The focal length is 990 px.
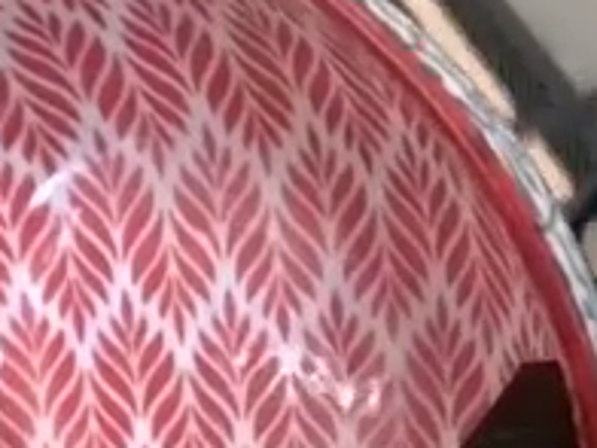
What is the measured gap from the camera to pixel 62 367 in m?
0.130

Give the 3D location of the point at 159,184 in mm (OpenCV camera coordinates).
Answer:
(-16, -5, 122)

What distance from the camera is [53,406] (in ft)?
0.430

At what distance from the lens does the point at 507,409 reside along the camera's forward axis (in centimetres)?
8.9

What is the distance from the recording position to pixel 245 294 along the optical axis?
0.401ft

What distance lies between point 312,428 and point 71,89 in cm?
4.8

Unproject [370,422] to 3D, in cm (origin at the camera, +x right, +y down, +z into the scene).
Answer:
(0.9, 2.4, 11.8)

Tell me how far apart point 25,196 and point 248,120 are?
2.9 centimetres

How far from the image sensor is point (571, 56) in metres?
1.704

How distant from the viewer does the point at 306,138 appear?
0.374ft

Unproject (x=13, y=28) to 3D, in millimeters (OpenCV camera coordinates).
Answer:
(-30, -21, 116)

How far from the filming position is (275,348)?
0.400ft

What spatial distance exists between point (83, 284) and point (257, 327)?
0.022m

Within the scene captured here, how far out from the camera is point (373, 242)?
114 mm

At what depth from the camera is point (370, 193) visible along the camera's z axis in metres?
0.113
